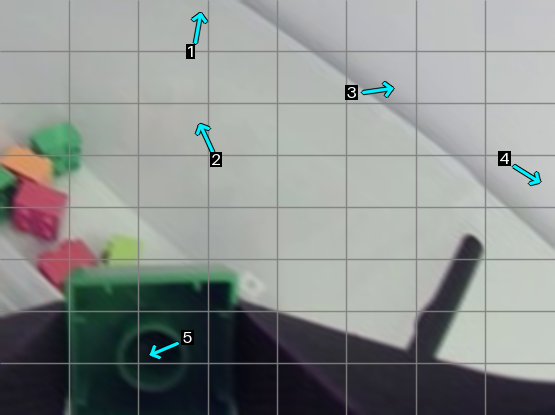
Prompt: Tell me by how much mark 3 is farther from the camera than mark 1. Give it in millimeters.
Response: ~288 mm

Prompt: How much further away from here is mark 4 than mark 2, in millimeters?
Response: ~210 mm

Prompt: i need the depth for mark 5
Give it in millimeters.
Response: ~102 mm

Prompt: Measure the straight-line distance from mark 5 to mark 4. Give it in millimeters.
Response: ~535 mm

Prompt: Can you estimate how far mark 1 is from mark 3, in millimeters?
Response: ~329 mm

